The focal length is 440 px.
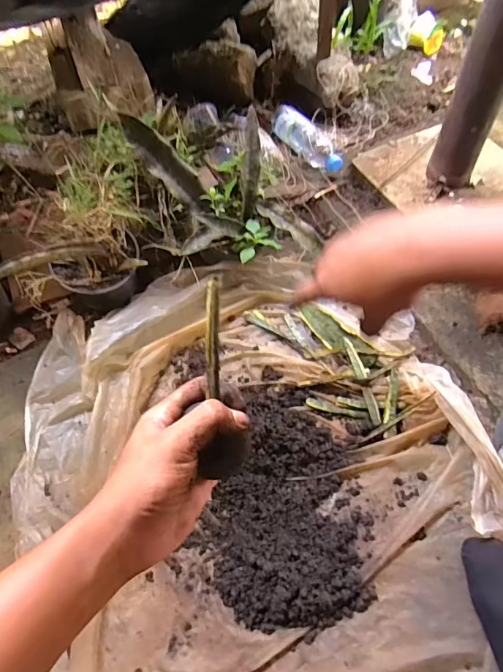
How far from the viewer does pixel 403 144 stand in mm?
1033

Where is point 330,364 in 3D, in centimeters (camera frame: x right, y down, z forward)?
(13.2, 4.9, 74.3)

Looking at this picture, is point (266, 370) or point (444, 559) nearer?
point (444, 559)

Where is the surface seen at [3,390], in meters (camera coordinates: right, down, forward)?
(-0.432, 0.095, 0.760)

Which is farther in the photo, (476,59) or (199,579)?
(476,59)

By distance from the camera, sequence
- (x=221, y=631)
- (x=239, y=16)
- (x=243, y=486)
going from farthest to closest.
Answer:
1. (x=239, y=16)
2. (x=243, y=486)
3. (x=221, y=631)

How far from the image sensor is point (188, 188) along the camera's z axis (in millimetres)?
746

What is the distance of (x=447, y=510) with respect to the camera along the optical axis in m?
0.619

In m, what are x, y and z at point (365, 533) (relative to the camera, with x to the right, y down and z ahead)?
(0.156, 0.270, 0.605)

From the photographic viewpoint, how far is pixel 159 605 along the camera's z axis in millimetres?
566

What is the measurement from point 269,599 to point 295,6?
1.454m

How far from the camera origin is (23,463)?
0.677 meters

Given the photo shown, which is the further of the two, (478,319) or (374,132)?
(374,132)

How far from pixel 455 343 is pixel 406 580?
0.387 metres

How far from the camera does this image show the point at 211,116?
3.561 feet

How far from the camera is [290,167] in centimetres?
105.4

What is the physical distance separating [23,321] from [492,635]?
36.08 inches

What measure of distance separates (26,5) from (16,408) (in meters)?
0.780

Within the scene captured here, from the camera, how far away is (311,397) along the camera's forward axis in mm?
717

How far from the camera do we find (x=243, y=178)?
0.780 metres

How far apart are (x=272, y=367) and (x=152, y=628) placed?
16.00 inches

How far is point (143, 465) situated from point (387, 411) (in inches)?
19.89

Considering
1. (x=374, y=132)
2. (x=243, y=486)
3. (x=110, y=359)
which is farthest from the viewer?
(x=374, y=132)
